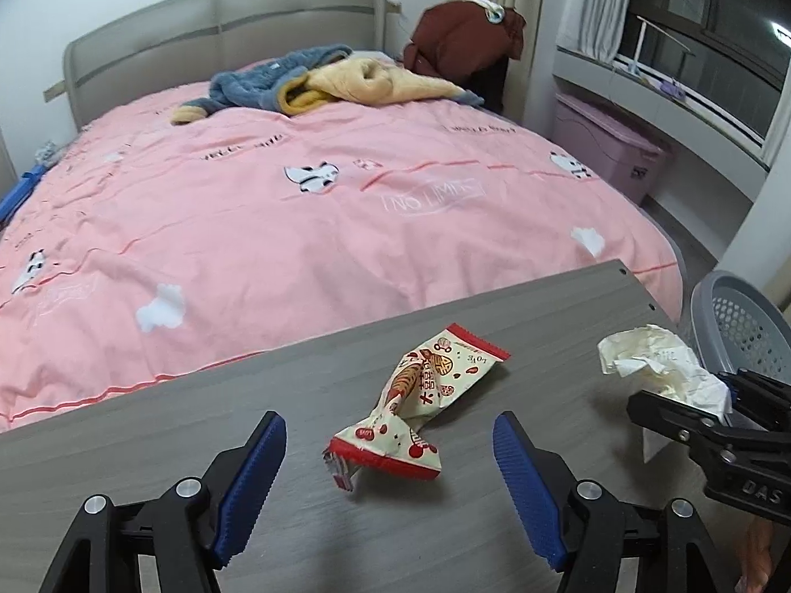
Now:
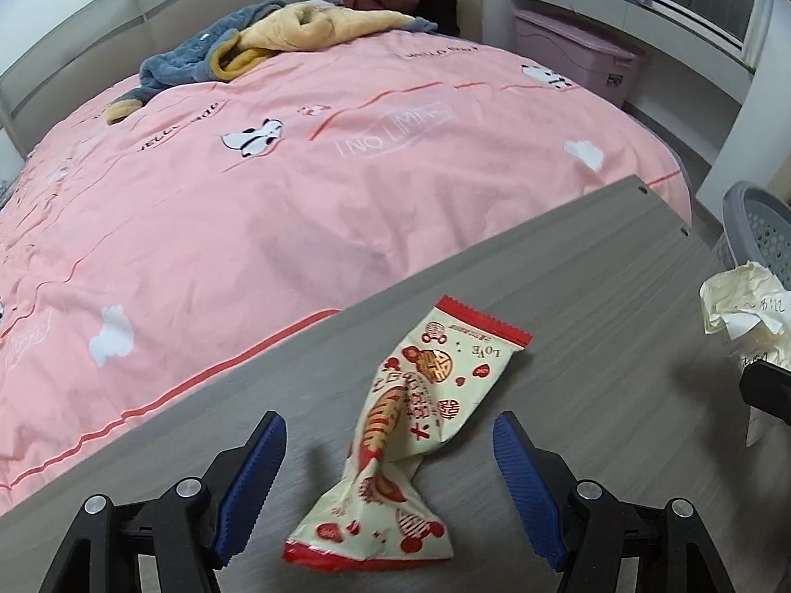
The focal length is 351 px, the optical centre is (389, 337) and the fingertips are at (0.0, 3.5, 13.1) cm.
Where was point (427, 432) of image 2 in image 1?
[431, 399]
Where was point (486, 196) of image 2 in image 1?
[497, 264]
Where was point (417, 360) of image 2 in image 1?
[429, 358]
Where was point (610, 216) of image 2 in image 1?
[591, 287]
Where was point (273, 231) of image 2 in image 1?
[322, 258]
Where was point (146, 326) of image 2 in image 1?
[201, 308]
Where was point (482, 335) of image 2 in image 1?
[475, 349]
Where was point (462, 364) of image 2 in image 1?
[459, 365]
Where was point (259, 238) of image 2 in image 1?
[310, 261]
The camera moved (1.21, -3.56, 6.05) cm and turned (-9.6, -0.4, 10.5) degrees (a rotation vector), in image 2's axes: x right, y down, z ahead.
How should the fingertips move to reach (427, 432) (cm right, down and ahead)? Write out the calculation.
Match in image 1: (431, 399)
Lens distortion: small
Corrected for the turn = (431, 399) rotated by (9.6, 0.4, -10.5) degrees = (438, 331)
Parallax in y = 331 - 432 = -101 px
Pixels from centre = 331 - 337 = -6 px
Depth = (focal length × move down - pixels from centre × move ahead) / parallax = (351 × (-3.56) - (-6) × 6.05) / (-101) = (-1249.56 - (-36.3)) / (-101) = -1213.26 / (-101) = 12.0 cm
Right of the camera ≈ 1.3 cm
Down from the camera ≈ 3.4 cm
Offset = (right, down, depth) - fingertips = (1.3, 3.4, 12.0) - (0.0, 3.5, 13.1) = (1.3, -0.1, -1.1) cm
Between the fingers? yes
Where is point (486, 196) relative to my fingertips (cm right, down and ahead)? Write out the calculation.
Match in image 1: (497, 264)
Lens distortion: too large to triangulate
Depth ≈ 30.2 cm
Right of the camera ≈ 9.2 cm
Down from the camera ≈ -13.2 cm
Offset = (right, down, depth) - fingertips = (9.2, -13.2, 30.2) - (0.0, 3.5, 13.1) = (9.2, -16.7, 17.1) cm
Between the fingers? no
